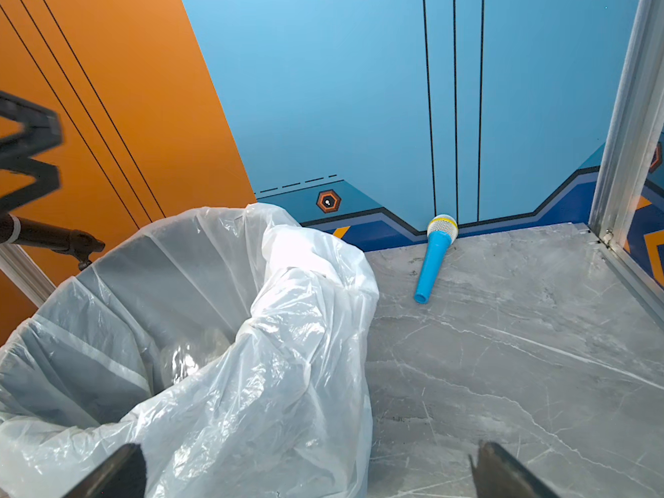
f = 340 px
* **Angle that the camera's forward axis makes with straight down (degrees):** 57
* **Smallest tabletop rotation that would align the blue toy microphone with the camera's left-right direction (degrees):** 68
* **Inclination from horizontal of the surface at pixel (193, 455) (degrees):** 52
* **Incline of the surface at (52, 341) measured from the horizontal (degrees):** 69
